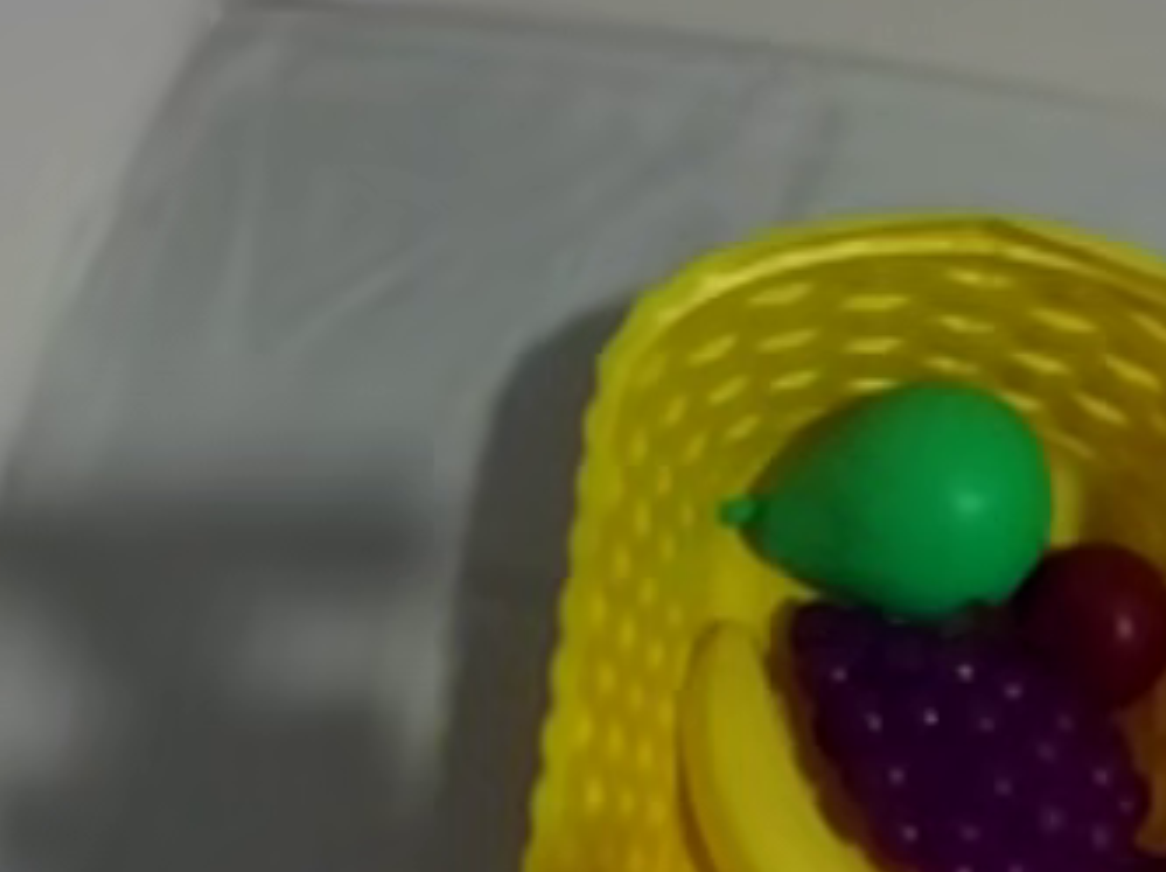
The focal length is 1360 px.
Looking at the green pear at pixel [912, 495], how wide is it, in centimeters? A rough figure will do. 8 centimeters
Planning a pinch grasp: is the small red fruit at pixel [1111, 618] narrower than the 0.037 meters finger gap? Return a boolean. False
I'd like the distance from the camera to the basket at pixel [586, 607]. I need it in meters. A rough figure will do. 0.33 meters
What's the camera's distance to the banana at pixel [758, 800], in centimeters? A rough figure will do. 38 centimeters
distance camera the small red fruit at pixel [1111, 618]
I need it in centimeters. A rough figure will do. 37 centimeters
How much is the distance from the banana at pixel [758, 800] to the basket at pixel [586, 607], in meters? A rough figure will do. 0.09 meters
